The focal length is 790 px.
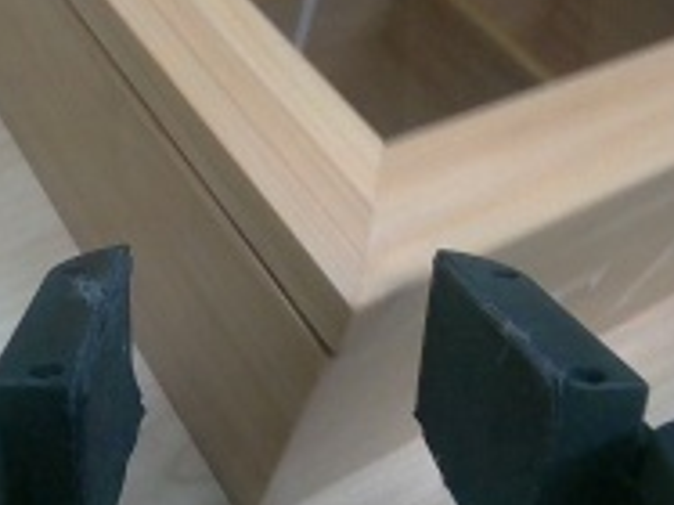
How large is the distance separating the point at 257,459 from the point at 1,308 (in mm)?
83

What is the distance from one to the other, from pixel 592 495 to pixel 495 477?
10mm

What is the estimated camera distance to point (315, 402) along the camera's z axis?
5.09 inches

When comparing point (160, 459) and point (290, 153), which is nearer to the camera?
point (290, 153)

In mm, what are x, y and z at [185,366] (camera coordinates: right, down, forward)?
(-33, 25, 166)

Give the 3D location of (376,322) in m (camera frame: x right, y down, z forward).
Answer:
(0.005, 0.011, 0.120)

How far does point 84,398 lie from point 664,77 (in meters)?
0.130

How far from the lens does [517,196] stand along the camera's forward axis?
0.436 ft

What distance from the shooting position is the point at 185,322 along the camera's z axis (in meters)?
0.158

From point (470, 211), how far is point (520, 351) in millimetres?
50

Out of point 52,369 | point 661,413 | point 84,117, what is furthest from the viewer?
point 661,413

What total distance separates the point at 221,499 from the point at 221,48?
0.098 metres

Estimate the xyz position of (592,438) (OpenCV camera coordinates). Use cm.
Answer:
(2.3, 1.7, 7.6)

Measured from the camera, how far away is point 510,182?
5.28 inches

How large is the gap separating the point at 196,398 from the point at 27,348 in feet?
0.313

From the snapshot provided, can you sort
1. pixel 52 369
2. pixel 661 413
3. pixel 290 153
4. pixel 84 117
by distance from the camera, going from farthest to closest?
pixel 661 413, pixel 84 117, pixel 290 153, pixel 52 369

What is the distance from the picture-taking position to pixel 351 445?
6.41 inches

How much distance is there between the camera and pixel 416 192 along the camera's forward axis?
5.02 inches

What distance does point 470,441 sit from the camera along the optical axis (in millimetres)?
90

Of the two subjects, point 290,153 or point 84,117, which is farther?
point 84,117

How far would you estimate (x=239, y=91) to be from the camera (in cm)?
13.1

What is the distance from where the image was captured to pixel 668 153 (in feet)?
0.485

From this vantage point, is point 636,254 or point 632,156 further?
point 636,254
